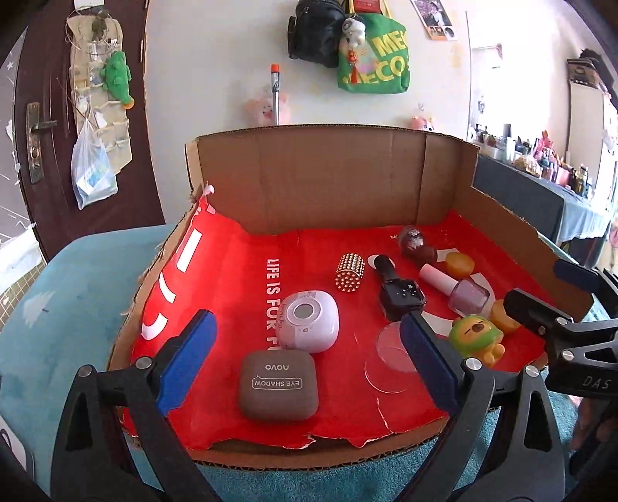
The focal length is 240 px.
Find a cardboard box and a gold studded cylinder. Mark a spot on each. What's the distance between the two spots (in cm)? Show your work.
Cardboard box: at (284, 178), depth ≈ 27.2 cm
Gold studded cylinder: at (350, 269), depth ≈ 20.9 cm
Gap across the image ≈ 12.0 cm
Depth gap = 27.2 − 20.9 = 6.3 cm
Total distance = √(gap across the image² + depth gap²) = √(12.0² + 6.3²) = 13.6 cm
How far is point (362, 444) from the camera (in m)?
0.087
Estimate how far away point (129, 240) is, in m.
0.313
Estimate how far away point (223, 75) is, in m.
0.853
